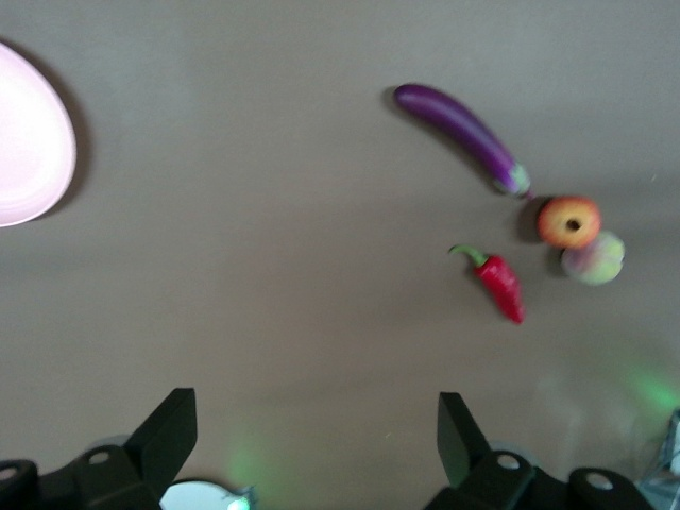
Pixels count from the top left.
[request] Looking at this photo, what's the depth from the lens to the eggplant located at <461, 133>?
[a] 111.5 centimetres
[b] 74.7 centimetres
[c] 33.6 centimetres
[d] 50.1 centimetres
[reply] d
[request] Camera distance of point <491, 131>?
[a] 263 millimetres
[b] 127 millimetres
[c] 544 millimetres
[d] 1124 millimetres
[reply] c
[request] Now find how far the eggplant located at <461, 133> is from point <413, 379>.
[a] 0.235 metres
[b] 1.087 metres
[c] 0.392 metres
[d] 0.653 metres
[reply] c
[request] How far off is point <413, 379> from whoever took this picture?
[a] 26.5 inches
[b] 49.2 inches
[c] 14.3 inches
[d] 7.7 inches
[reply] a
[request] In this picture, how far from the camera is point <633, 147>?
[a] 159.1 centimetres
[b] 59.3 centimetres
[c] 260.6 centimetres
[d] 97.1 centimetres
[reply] b
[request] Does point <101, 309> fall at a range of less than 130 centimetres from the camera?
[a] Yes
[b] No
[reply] a
